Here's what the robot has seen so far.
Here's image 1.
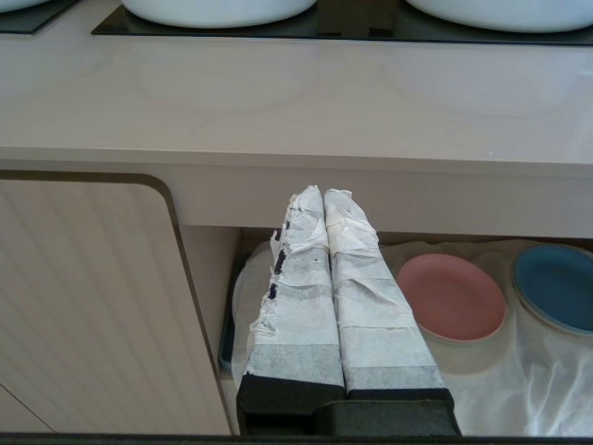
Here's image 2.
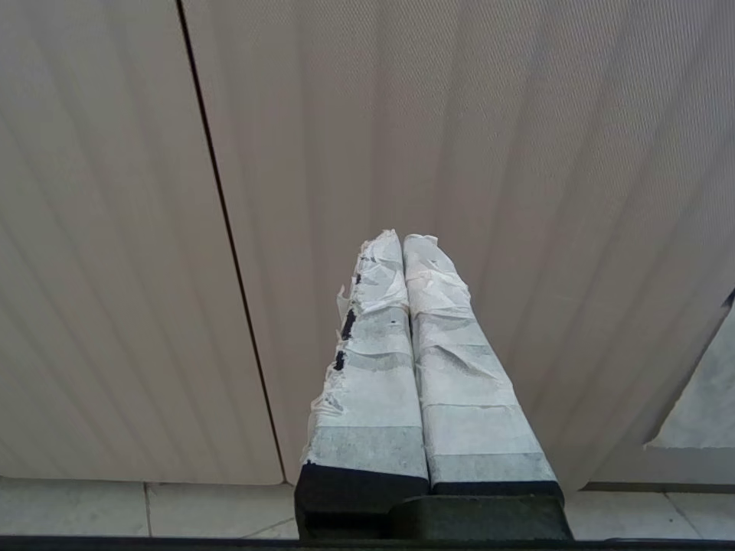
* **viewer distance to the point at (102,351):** 47.8 centimetres
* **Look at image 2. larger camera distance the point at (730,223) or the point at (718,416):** the point at (718,416)
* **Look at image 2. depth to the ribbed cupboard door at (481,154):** 33.2 centimetres
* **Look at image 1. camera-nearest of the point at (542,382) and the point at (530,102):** the point at (530,102)
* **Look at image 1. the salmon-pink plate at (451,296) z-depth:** 75.1 centimetres
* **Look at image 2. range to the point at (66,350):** 48.0 centimetres
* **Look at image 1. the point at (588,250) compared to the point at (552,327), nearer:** the point at (552,327)
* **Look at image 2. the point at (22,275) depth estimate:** 41.4 centimetres
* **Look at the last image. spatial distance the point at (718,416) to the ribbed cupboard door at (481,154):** 46.6 centimetres
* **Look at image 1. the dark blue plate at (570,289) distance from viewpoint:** 75.1 centimetres
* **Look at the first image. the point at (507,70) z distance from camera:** 48.5 centimetres
